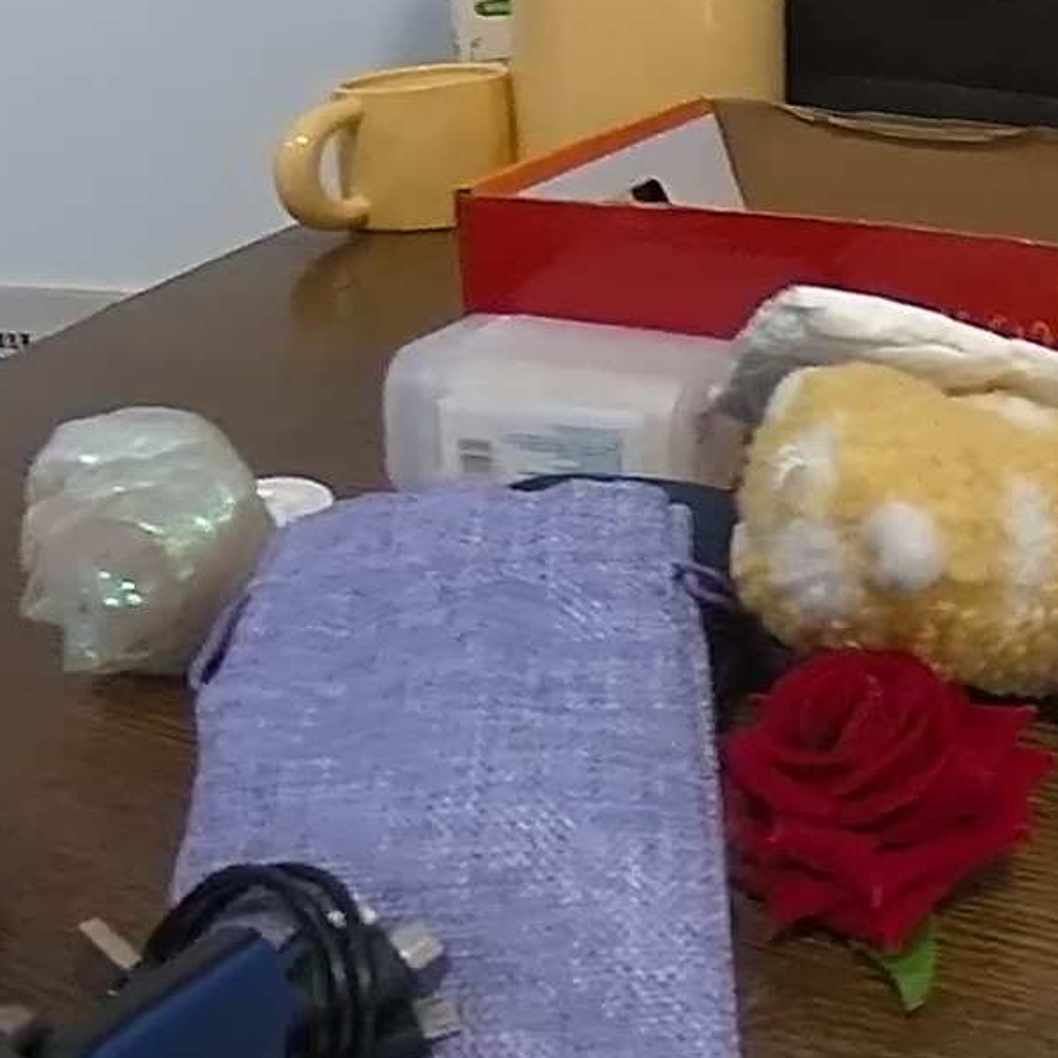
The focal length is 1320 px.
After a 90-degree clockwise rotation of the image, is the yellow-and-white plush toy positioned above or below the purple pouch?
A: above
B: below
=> B
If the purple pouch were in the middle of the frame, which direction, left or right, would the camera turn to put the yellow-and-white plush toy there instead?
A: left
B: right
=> B
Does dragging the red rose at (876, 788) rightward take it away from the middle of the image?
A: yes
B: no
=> A
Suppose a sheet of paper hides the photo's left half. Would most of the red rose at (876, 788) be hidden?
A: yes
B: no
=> B
